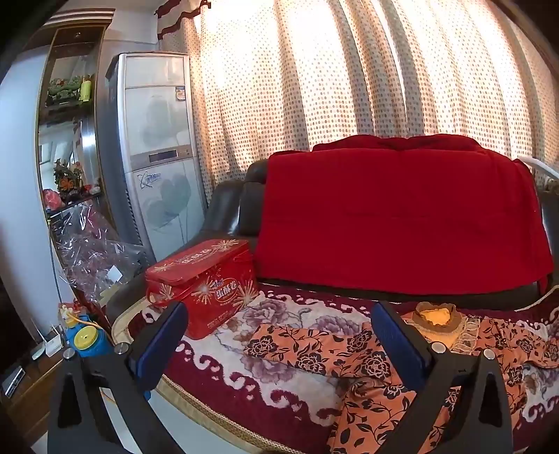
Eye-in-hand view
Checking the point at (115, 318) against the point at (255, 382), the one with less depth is the point at (255, 382).
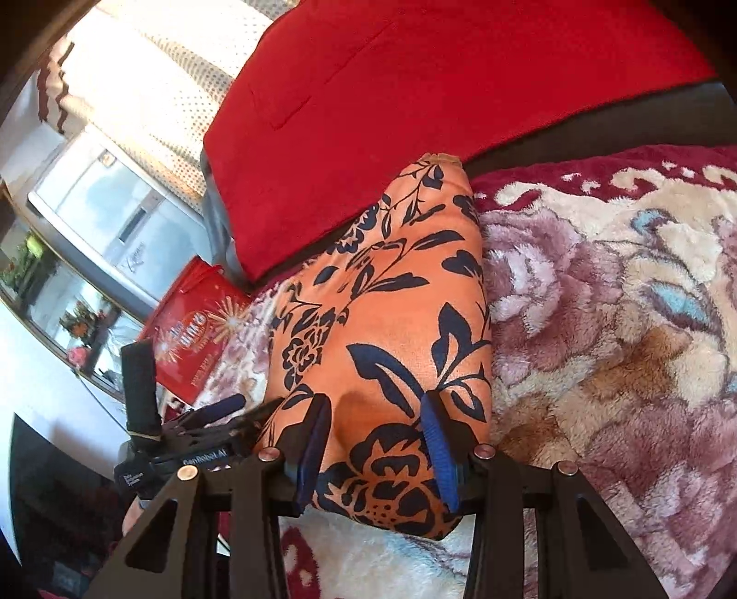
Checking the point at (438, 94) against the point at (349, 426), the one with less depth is the point at (349, 426).
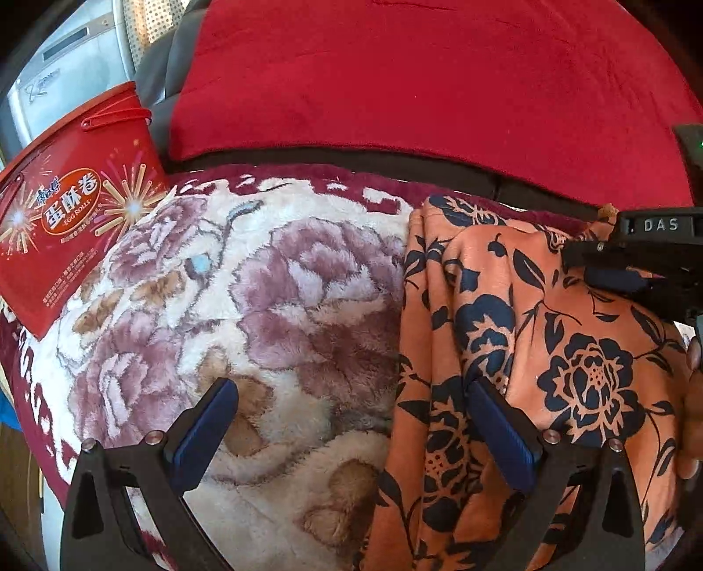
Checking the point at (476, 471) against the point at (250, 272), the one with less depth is the point at (476, 471).
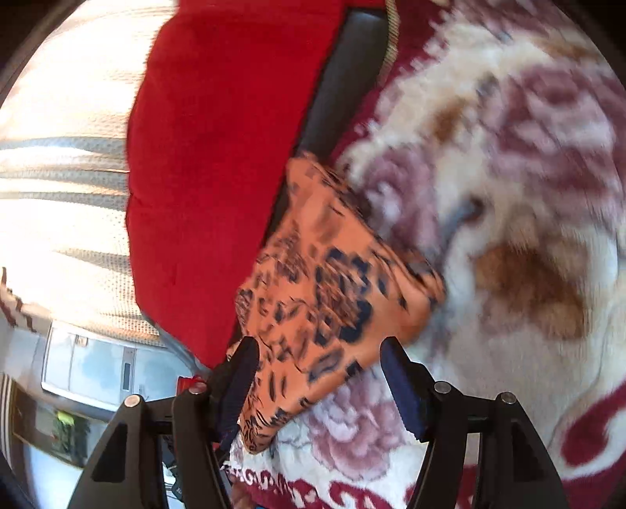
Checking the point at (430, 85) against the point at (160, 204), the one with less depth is the point at (430, 85).
